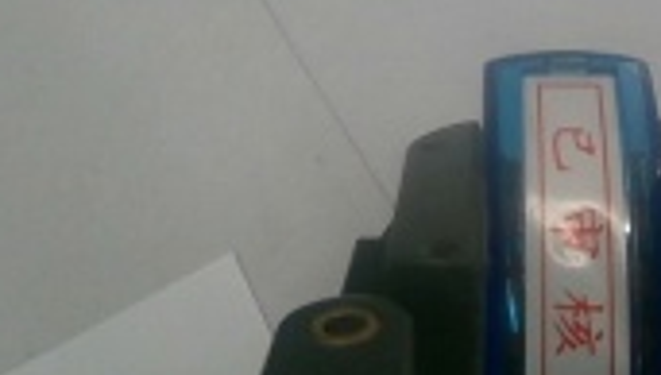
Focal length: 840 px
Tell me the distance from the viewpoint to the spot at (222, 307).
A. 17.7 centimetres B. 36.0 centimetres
A.
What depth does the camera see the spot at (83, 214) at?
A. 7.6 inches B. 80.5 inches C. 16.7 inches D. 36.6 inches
A.
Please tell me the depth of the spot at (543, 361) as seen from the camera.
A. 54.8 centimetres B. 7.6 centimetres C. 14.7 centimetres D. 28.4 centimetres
B.
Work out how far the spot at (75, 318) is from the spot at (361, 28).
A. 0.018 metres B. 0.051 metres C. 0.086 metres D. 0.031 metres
C.
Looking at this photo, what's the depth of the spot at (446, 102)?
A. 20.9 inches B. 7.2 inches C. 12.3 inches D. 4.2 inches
B.
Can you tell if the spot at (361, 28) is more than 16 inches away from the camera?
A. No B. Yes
A.
